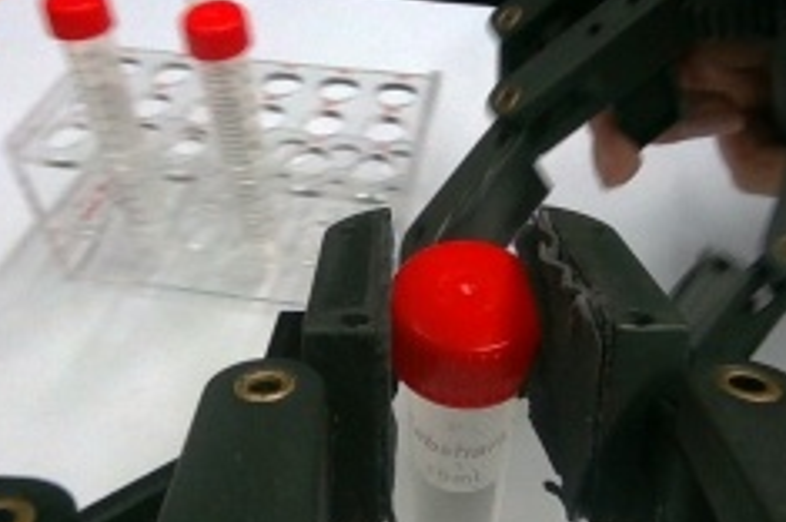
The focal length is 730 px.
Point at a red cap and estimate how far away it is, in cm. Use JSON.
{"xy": [459, 299], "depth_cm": 8.4}
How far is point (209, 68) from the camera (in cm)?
23.1
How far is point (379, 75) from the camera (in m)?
0.305
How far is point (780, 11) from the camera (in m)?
0.144
